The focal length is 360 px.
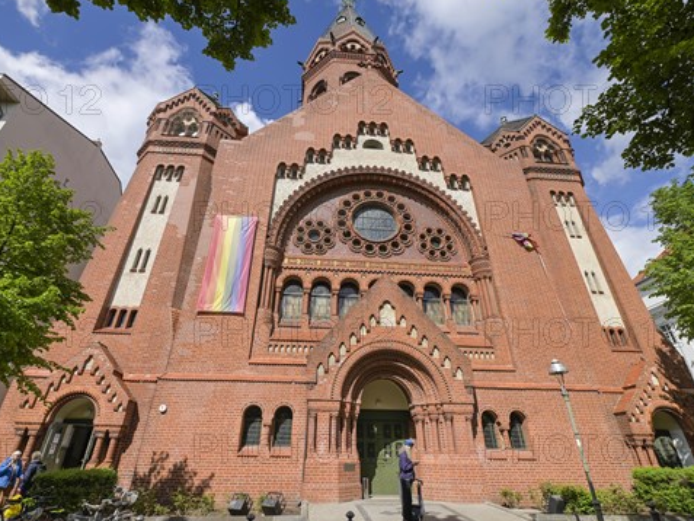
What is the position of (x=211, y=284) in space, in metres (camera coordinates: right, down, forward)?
(-5.63, 0.98, 14.95)

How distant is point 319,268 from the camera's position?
17067 millimetres

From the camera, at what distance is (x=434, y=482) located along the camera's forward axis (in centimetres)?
1260

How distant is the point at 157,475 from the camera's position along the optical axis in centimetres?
1158

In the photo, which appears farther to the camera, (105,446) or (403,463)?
(105,446)

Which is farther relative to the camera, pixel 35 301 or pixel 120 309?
pixel 120 309

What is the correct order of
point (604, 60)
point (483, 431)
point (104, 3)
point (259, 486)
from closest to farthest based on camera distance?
point (104, 3)
point (604, 60)
point (259, 486)
point (483, 431)

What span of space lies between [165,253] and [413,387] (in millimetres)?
11990

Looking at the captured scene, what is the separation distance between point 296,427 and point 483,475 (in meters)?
6.67

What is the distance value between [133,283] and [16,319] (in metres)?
7.28

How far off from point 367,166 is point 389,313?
8889 millimetres

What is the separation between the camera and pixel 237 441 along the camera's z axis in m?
12.3

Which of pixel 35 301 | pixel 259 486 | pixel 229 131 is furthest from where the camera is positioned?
pixel 229 131

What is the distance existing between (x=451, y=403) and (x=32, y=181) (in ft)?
50.4

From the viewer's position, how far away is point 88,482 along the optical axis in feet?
34.2

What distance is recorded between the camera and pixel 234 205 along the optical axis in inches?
675

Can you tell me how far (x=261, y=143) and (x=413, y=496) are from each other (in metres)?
17.3

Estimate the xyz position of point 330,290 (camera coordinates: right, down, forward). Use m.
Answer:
(-0.75, 1.35, 16.72)

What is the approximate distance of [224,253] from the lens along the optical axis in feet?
51.6

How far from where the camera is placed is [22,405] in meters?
11.6

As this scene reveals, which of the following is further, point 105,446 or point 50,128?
point 50,128

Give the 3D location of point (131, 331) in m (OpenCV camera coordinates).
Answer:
(-8.57, 2.79, 14.23)

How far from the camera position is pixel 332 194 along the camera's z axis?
19.4 m
